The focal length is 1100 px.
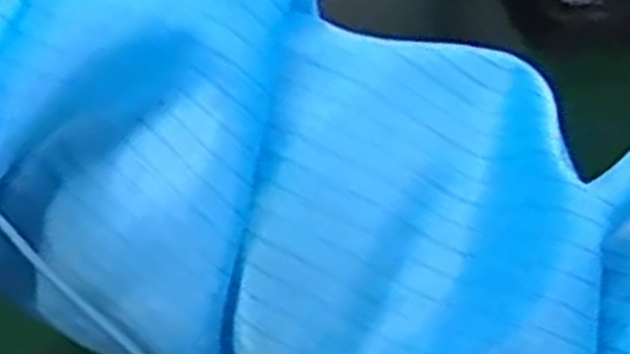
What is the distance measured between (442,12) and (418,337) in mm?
707

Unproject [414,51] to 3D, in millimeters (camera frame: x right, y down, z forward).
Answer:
(21, -27, 233)

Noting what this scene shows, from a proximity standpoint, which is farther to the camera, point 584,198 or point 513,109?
point 513,109

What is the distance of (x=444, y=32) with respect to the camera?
0.91 m

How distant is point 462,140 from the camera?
23.1 centimetres

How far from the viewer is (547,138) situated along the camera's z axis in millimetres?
212

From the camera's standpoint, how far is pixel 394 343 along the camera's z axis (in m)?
0.22

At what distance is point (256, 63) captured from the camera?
8.32 inches

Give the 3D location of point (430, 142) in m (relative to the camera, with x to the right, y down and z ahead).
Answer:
(0.024, -0.007, 0.228)

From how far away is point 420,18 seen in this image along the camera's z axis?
0.90 m

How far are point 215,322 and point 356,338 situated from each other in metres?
0.03

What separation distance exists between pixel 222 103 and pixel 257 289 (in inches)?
1.48

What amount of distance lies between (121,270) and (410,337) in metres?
0.06

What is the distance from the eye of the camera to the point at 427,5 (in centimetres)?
89.3

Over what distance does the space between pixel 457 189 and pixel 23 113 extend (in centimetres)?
8.7

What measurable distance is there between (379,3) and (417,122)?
0.67 metres

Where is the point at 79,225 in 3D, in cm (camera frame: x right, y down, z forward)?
(-4.8, 1.0, 22.6)

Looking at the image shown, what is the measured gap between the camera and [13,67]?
0.21 meters

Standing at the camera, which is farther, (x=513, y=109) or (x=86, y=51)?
(x=513, y=109)

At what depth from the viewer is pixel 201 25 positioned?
205 millimetres

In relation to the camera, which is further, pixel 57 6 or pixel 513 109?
pixel 513 109
